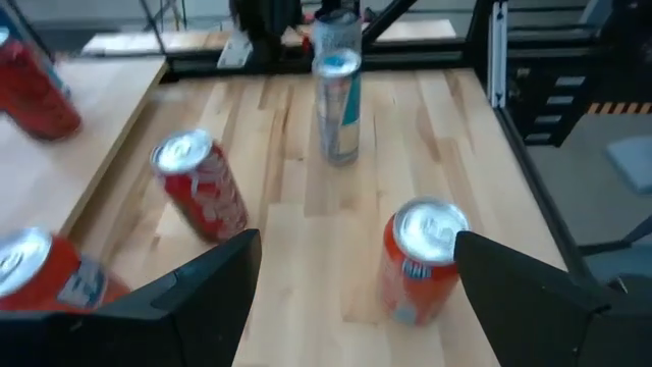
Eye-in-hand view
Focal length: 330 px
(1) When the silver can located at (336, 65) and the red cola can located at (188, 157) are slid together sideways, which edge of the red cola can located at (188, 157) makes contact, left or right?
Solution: right
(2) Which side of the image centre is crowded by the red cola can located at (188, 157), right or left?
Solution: left
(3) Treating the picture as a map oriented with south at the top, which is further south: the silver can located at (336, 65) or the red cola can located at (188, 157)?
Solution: the silver can
